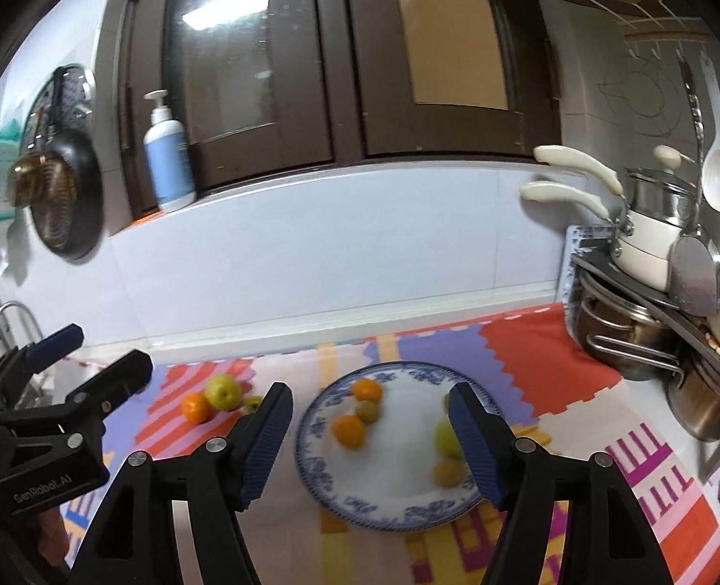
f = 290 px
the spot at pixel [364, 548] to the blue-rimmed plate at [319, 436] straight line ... 131 mm
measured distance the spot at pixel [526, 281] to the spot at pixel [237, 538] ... 484 mm
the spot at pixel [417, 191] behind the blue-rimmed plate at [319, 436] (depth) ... 70 mm
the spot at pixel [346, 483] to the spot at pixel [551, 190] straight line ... 413 mm
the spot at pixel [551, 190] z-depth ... 305 mm
